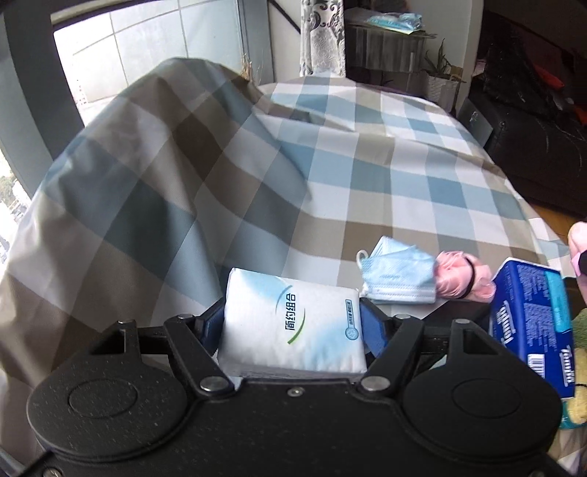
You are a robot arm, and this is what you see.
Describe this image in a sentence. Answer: A black gripper holds a white packet over a blue, grey and white checked cloth, with a light blue face mask, something pink and a blue pack nearby.
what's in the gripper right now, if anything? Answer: a white packet with blue print
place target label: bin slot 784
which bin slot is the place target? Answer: The place target is bin slot 784.
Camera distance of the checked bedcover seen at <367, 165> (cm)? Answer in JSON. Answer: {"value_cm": 41.1}
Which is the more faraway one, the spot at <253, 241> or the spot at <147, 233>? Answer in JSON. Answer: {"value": "spot at <253, 241>"}
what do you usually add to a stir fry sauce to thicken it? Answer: cornstarch mixed with water
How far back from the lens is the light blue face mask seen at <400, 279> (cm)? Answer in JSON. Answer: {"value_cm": 24.9}
